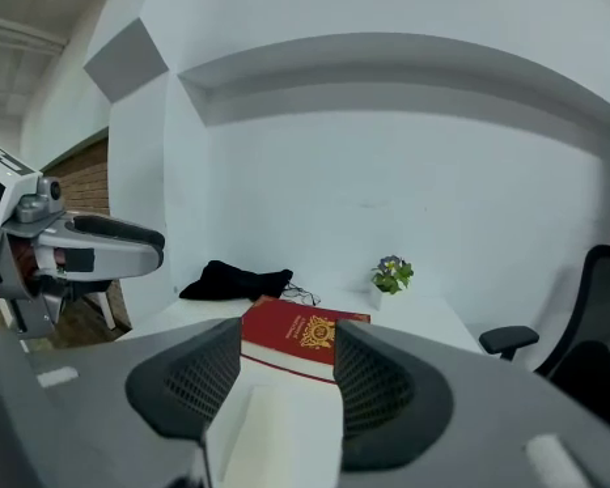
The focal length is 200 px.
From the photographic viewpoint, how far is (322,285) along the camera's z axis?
654mm

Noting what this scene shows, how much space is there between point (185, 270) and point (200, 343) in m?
0.648

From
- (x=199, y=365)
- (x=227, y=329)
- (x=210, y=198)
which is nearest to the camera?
(x=199, y=365)

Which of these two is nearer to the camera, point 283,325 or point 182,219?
point 283,325

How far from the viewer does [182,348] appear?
0.061m

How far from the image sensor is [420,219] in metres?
0.536

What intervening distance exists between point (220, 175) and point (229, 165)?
0.052 m

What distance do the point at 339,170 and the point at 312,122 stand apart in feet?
0.552

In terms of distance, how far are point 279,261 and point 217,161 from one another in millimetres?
414

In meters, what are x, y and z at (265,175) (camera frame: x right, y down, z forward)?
(-0.126, -0.217, 0.597)

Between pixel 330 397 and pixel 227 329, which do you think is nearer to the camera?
pixel 227 329

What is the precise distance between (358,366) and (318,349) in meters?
0.289

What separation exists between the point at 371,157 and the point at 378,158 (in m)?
0.023

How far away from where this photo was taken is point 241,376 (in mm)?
311

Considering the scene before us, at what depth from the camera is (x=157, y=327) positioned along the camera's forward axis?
1.257 ft

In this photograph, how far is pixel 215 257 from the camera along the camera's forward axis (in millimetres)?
718

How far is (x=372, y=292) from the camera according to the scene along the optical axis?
1.844 ft

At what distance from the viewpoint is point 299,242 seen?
0.632 m

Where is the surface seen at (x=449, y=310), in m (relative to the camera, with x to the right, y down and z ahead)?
(0.421, 0.199, 0.503)

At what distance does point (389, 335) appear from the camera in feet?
0.256

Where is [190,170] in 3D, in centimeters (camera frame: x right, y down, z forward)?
(-38.3, -24.3, 57.0)

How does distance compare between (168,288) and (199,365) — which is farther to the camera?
(168,288)

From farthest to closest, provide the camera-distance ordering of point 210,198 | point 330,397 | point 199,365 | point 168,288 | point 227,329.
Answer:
point 210,198
point 168,288
point 330,397
point 227,329
point 199,365
